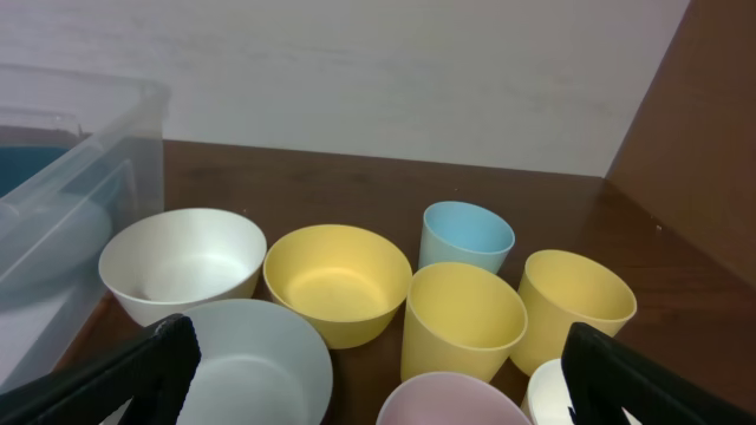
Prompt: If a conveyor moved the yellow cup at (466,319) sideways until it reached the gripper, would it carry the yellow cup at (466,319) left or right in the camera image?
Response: left

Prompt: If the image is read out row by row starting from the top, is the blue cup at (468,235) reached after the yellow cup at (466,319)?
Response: no

